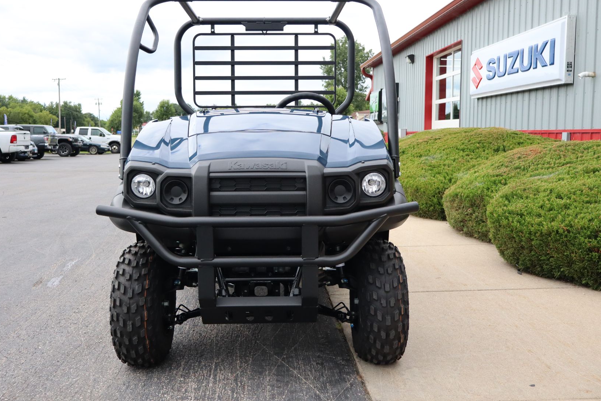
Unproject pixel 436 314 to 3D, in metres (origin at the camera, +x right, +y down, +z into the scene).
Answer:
(0.91, 0.76, 3.71)

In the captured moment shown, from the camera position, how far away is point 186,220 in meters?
2.40

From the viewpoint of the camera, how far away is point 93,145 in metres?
33.4

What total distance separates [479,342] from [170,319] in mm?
1765

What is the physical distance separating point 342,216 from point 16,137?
73.3 ft

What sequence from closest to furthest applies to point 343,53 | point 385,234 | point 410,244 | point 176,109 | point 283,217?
point 283,217, point 385,234, point 176,109, point 410,244, point 343,53

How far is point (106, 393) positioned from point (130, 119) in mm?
1369

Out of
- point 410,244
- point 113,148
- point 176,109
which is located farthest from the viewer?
point 113,148

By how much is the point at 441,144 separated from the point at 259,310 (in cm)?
663

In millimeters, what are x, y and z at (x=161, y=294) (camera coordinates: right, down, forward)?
(-702, 474, 2766)

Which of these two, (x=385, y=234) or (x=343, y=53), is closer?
(x=385, y=234)

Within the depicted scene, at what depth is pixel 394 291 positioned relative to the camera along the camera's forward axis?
2.70 meters

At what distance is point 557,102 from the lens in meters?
9.14

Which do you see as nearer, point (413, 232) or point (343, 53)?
point (413, 232)

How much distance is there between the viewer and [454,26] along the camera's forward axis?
1348cm

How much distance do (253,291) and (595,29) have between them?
7.61m

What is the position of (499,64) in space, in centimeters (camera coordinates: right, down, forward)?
(397, -271, 1100)

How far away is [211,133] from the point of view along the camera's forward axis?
2781mm

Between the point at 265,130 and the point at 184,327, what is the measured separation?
4.94 feet

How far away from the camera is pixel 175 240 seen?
2.57 meters

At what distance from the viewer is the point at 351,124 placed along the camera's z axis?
3067 mm

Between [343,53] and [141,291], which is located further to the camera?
[343,53]

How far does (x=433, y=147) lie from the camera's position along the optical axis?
8.63m
